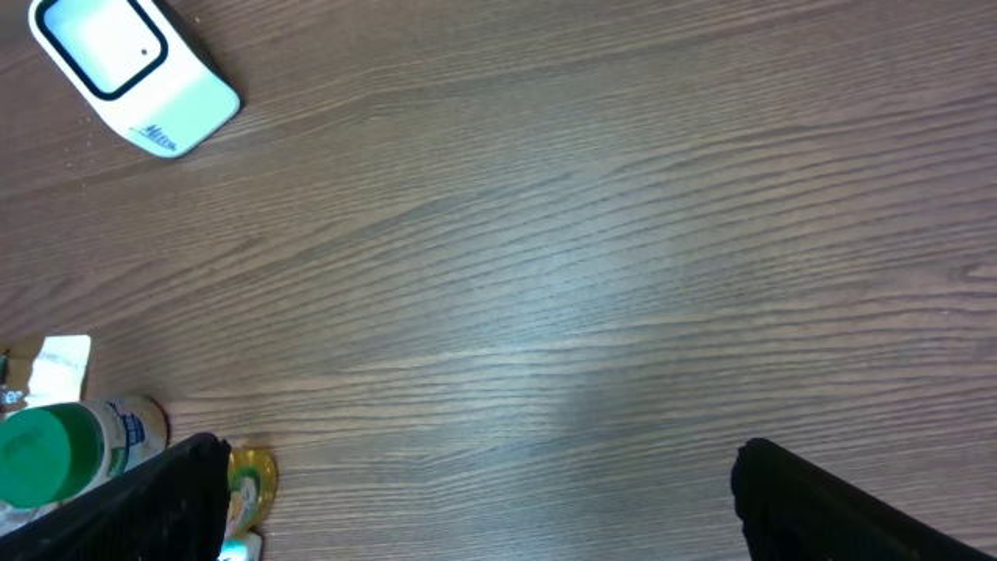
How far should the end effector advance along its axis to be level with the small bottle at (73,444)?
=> Around 19 cm
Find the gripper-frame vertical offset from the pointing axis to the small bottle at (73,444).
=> Down 17 cm
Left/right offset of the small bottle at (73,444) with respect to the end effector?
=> Left 28 cm
